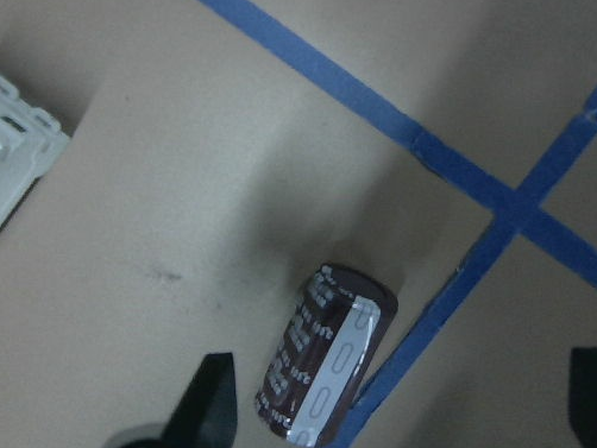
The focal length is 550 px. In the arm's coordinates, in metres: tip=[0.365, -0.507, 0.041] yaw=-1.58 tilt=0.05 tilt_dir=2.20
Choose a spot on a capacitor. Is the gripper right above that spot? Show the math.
Capacitor: at (345, 311)
Going straight down, the gripper lands at: (394, 327)
Error right in the picture ≈ -0.016 m
Error up in the picture ≈ 0.008 m
Picture right, in the arm's axes = (cos(yaw), sin(yaw)) = (cos(-1.58), sin(-1.58)) = (-0.009, -1.000)
Picture up, in the arm's axes = (-sin(yaw), cos(yaw)) = (1.000, -0.009)
Move = error right * picture right + error up * picture up = -0.016 * (-0.009, -1.000) + 0.008 * (1.000, -0.009) = (0.008, 0.016) m
Goal = tip + move = (0.365, -0.507) + (0.008, 0.016) = (0.373, -0.491) m
Length of the move = sqrt(0.008^2 + 0.016^2) = 0.018 m
Lined up (within 0.02 m)? 0.018 < 0.02, so yes
